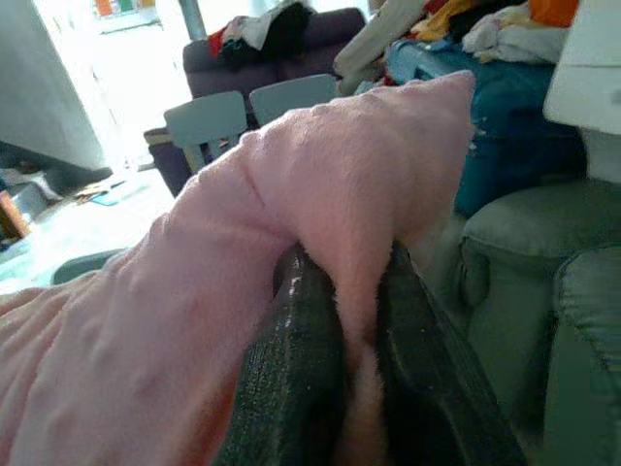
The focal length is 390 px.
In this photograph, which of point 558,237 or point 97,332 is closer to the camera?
point 97,332

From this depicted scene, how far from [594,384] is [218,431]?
0.503m

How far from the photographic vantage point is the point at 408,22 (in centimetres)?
143.2

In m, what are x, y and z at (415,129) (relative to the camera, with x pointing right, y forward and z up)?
(0.030, 0.113, 0.028)

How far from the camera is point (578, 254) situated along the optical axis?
19.90 inches

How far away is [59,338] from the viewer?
121mm

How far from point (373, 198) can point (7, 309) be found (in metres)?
0.190

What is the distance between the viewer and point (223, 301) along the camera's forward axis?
0.308 ft

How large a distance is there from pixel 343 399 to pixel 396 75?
1.113 meters

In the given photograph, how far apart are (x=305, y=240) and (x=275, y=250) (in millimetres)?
15

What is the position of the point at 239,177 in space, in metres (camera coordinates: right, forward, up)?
(-0.020, 0.110, 0.014)

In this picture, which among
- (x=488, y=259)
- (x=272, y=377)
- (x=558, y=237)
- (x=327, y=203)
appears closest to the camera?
(x=272, y=377)

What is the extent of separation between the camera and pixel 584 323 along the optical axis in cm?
44.0

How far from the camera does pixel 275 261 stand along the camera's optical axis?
0.098 meters

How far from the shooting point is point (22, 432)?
0.102 meters

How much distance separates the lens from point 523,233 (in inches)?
22.73

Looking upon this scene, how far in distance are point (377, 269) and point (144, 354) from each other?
0.192ft

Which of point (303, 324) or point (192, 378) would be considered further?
point (192, 378)

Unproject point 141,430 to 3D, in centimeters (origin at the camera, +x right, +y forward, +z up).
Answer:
(-3.5, 8.1, -4.2)

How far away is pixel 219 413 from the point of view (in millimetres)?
78

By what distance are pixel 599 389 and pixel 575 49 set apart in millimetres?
470

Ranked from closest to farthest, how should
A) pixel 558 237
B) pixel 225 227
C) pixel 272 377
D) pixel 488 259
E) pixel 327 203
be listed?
pixel 272 377, pixel 327 203, pixel 225 227, pixel 558 237, pixel 488 259

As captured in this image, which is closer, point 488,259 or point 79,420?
point 79,420
